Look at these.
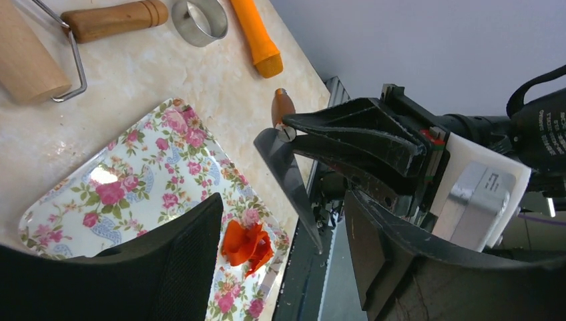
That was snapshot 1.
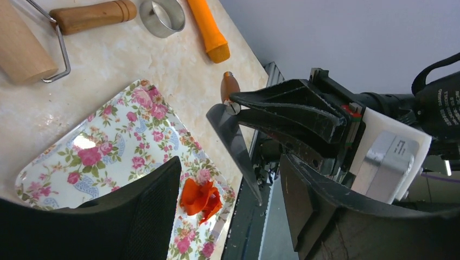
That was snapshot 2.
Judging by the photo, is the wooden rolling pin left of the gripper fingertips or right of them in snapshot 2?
left
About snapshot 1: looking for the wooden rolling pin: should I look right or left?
left
